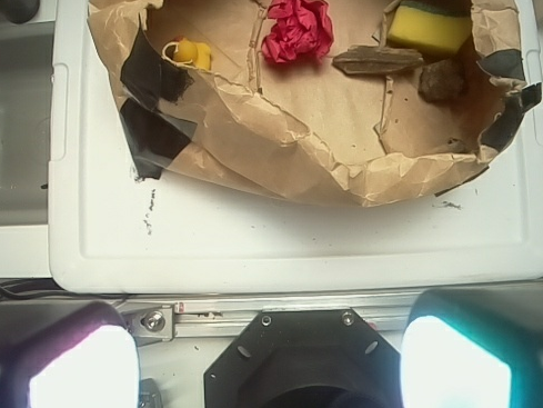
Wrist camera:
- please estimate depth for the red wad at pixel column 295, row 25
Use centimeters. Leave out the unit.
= 26.5
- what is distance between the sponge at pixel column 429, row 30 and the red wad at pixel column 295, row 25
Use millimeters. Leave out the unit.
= 100
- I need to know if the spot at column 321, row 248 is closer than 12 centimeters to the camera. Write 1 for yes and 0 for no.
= 0
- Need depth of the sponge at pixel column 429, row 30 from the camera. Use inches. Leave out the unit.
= 10.5
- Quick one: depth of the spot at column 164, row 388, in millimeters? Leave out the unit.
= 281
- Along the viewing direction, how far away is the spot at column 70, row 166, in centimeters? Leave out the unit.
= 28.8
